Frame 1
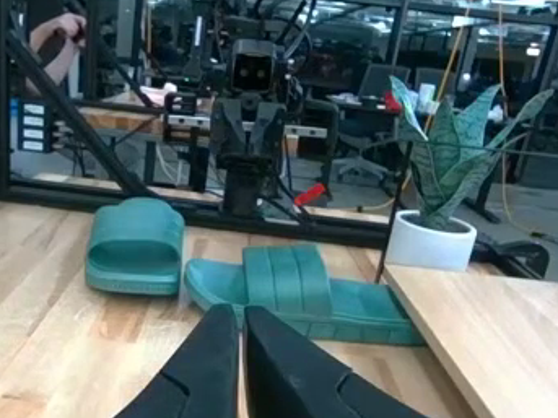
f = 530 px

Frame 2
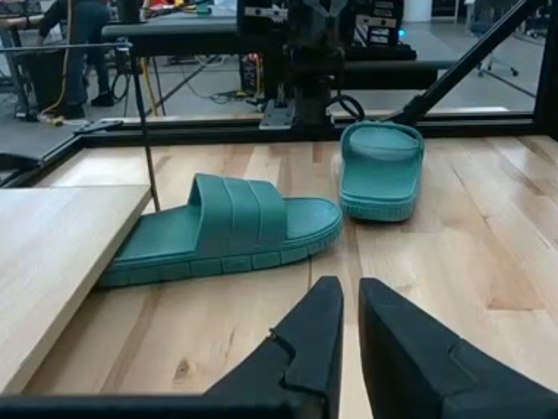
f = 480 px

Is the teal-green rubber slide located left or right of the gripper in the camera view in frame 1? left
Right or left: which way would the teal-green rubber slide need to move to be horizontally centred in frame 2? left
